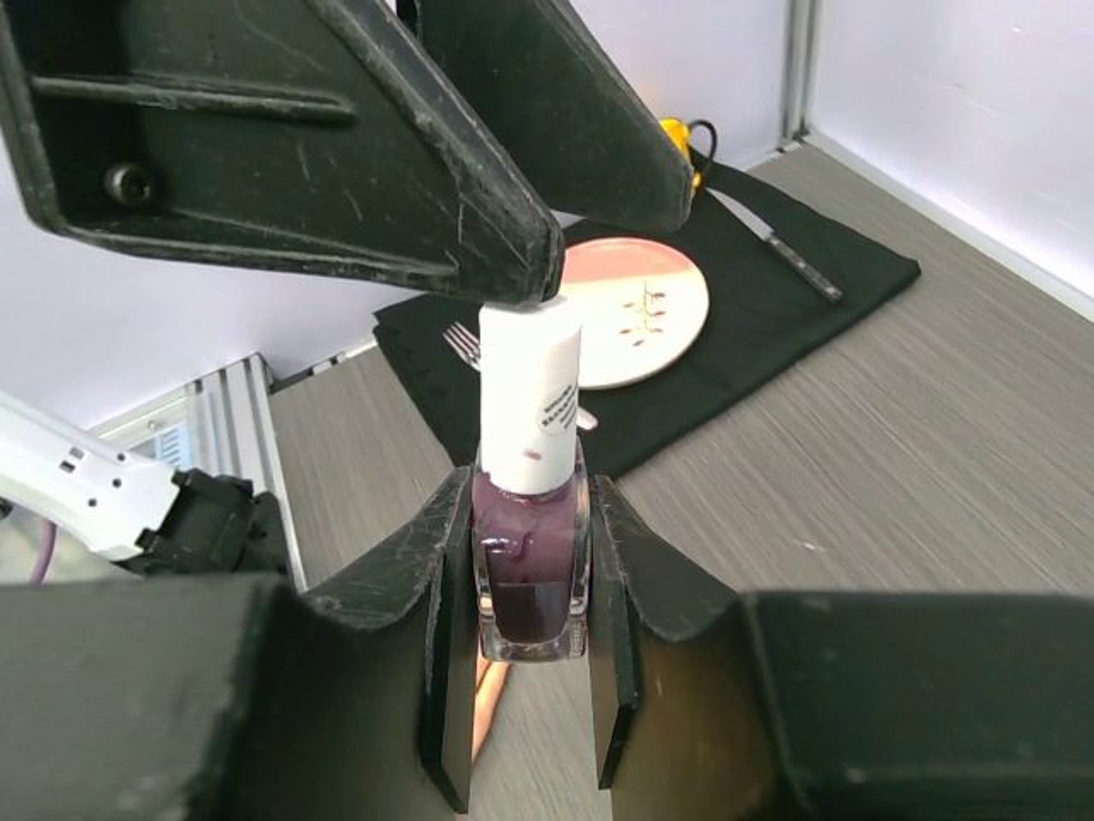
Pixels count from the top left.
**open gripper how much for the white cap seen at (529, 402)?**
1.5 cm

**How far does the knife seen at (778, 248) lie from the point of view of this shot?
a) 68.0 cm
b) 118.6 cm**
a) 68.0 cm

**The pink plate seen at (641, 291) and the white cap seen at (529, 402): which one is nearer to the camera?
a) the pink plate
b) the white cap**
b) the white cap

